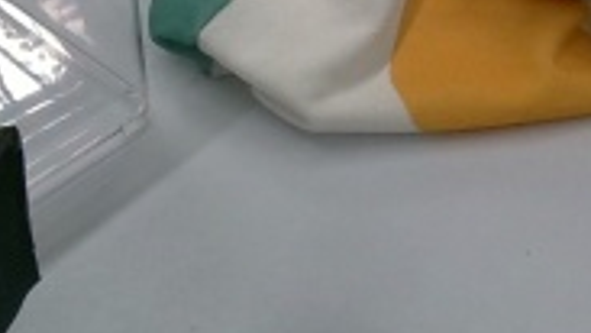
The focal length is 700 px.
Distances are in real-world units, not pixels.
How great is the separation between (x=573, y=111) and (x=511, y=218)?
49 millimetres

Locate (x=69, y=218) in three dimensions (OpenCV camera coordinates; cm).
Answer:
(-6.4, 1.4, 19.5)

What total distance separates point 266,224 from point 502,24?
104mm

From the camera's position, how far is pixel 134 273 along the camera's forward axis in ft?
0.605

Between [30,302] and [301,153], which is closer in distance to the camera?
[30,302]

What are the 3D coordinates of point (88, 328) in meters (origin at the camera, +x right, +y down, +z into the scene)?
(-0.051, 0.039, 0.173)

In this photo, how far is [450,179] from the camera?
0.214 m

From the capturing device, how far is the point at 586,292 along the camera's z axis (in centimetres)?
18.9

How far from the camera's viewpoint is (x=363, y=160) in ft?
0.714

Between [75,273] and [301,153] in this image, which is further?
[301,153]

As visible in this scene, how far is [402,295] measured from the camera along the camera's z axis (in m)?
0.185

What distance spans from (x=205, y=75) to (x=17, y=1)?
0.084 metres

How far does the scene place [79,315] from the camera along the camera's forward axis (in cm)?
17.5

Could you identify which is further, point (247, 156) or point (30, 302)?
point (247, 156)

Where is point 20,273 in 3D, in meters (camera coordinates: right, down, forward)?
(-0.035, 0.014, 0.089)

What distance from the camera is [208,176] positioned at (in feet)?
0.686

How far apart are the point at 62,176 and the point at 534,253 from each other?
0.443 feet

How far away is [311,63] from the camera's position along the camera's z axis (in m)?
0.210

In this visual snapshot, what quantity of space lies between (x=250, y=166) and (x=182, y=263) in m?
0.040

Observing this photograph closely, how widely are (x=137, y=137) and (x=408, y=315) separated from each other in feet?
0.319

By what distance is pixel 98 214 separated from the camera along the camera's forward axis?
19.6 cm
